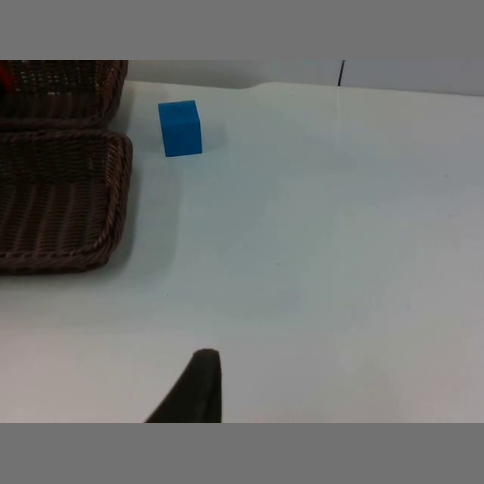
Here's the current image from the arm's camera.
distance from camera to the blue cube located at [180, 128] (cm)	57.9
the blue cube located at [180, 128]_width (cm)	5.0
